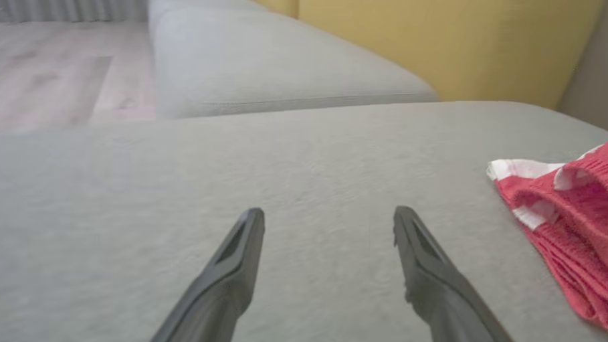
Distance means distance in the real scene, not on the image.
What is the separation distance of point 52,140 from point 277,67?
0.422 meters

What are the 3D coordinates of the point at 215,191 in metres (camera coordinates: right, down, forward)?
(-0.062, 0.015, 0.236)

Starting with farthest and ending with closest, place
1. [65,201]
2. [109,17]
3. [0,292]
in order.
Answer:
1. [109,17]
2. [65,201]
3. [0,292]

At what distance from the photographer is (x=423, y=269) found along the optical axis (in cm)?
7.7

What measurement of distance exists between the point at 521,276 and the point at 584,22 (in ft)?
2.480

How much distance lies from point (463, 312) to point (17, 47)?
2.874 m

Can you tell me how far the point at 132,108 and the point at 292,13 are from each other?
0.847 m

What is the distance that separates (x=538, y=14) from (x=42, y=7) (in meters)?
3.710

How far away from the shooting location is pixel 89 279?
169 mm

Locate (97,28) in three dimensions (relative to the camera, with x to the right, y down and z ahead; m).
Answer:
(-1.650, -1.140, 2.755)

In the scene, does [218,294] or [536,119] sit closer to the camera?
[218,294]

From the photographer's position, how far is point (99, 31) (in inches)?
105.19

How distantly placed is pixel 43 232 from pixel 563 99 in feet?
3.314

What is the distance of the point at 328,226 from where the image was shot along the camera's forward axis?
0.688 feet

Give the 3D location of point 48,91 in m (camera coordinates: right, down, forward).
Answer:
(-1.106, -0.344, 1.484)

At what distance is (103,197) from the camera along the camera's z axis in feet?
0.744

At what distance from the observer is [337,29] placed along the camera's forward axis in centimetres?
121.5

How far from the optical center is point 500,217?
0.759 feet

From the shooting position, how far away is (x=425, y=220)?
8.68 inches

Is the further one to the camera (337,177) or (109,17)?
(109,17)

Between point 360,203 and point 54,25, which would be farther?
point 54,25

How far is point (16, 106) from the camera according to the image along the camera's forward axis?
52.07 inches

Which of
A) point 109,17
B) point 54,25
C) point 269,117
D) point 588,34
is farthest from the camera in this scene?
point 109,17
